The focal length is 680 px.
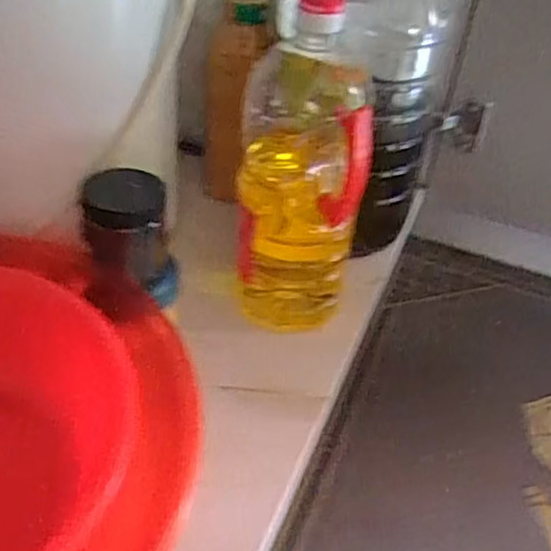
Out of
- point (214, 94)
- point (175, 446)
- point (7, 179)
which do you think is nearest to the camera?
point (175, 446)

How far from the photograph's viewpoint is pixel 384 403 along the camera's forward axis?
2.339 ft

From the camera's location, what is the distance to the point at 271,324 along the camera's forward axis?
0.614 meters

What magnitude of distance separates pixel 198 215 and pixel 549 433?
0.434 metres

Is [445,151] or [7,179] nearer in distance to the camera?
[7,179]

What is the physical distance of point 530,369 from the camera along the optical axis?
76.3 centimetres

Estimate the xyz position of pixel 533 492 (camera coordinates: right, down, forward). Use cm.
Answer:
(22.9, 19.3, 61.1)

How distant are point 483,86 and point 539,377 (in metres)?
0.325

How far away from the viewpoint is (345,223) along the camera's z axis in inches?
21.70

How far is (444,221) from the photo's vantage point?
0.828 m

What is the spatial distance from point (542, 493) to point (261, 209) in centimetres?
35.6

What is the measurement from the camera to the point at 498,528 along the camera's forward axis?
59.4 centimetres

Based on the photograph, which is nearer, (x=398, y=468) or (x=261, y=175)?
(x=261, y=175)

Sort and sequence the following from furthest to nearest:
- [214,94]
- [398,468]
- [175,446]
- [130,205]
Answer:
[214,94] > [398,468] > [130,205] > [175,446]

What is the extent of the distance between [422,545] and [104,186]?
0.391 meters

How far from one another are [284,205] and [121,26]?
27.6 centimetres

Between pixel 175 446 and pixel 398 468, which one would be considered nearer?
pixel 175 446

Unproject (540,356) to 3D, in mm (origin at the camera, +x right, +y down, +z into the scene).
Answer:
(298, 91, 770)

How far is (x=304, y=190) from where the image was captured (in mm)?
546

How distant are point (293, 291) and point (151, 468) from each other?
0.747 feet

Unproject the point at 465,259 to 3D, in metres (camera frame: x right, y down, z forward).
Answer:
(0.238, -0.021, 0.855)

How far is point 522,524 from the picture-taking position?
59.3 cm

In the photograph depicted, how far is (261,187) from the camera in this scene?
1.773ft
